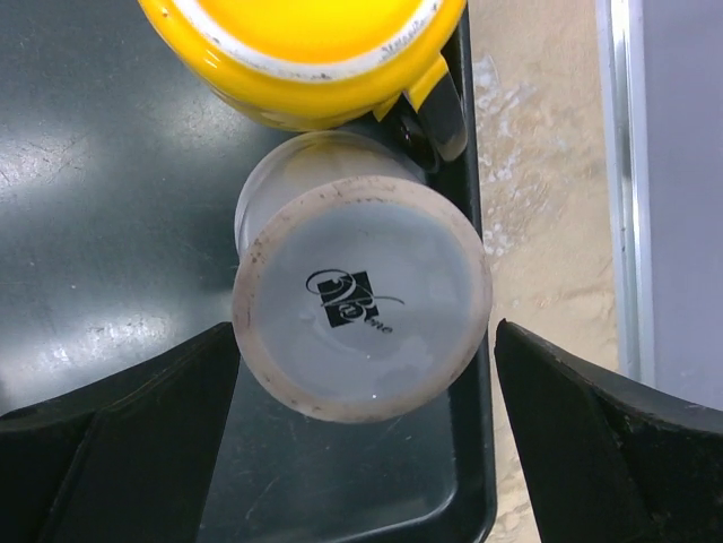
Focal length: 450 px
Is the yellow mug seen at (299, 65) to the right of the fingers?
no
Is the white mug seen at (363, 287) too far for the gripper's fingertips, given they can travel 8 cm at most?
no
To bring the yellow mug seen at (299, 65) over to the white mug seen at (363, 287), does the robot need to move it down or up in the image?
down
